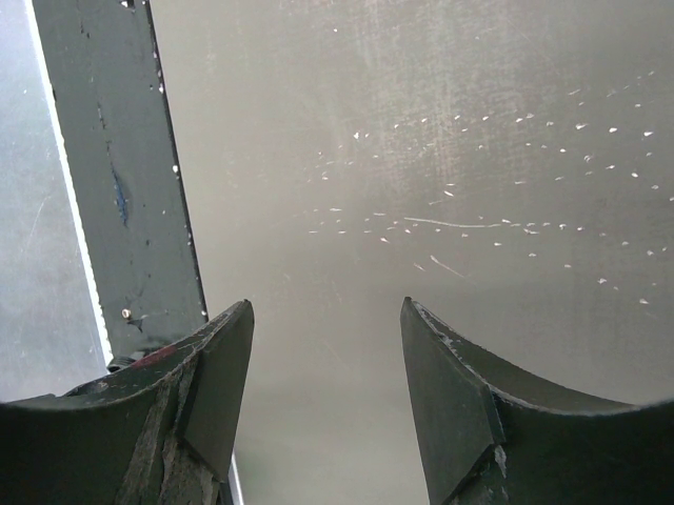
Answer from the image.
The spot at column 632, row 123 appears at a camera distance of 6.4 in.
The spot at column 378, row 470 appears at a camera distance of 9.7 in.
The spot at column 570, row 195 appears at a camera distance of 6.9 in.
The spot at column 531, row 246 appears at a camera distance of 7.3 in.
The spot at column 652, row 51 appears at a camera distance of 6.1 in.
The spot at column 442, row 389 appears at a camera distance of 3.8 in.
